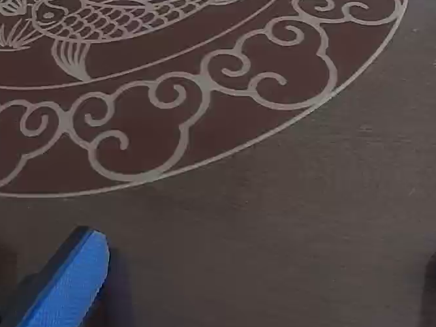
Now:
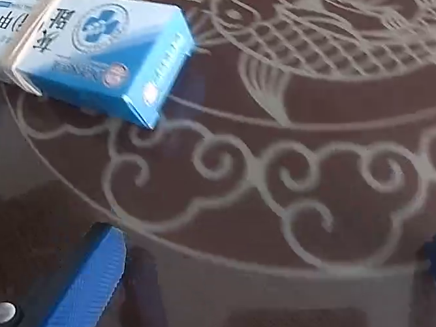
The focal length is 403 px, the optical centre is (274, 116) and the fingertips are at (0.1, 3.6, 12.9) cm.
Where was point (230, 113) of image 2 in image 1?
[45, 85]
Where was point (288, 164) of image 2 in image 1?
[90, 109]
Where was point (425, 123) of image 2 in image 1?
[205, 50]
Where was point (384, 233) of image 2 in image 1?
[174, 142]
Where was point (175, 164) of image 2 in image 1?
[7, 134]
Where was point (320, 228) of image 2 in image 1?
[119, 150]
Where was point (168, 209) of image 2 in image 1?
[4, 169]
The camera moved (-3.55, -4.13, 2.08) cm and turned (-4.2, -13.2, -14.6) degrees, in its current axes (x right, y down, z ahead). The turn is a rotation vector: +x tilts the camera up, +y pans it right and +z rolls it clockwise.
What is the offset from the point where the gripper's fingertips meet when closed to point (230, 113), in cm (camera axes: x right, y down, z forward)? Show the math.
In image 1: (45, 85)
Lens distortion: too large to triangulate
Depth ~ 13.9 cm
Right of the camera = (x - centre x) * depth / focal length = (230 - 274) * 13.9 / 403 = -1.5 cm
Down from the camera = (y - centre y) * depth / focal length = (113 - 116) * 13.9 / 403 = -0.1 cm
From the fingertips = (right, down, depth) - fingertips = (-1.5, -0.1, 13.9) - (0.1, 3.6, 12.9) = (-1.6, -3.7, 1.0) cm
Between the fingers? no
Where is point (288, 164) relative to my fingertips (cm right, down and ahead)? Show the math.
In image 1: (90, 109)
Lens distortion: noticeable, but triangulation still works here
Corrected for the turn = (90, 109) rotated by (4.2, 13.2, 14.6) degrees = (202, 49)
Parallax in y = 49 - 164 = -115 px
Pixels from centre = 49 - 116 = -67 px
Depth = (focal length * move down - pixels from centre * move ahead) / parallax = (403 * (-4.13) - (-67) * 2.08) / (-115) = (-1664.39 - (-139.36)) / (-115) = -1525.03 / (-115) = 13.3 cm
Right of the camera = (x - centre x) * depth / focal length = (288 - 274) * 13.3 / 403 = 0.5 cm
Down from the camera = (y - centre y) * depth / focal length = (164 - 116) * 13.3 / 403 = 1.6 cm
From the fingertips = (right, down, depth) - fingertips = (0.5, 1.6, 13.3) - (0.1, 3.6, 12.9) = (0.4, -2.0, 0.4) cm
Between the fingers? no
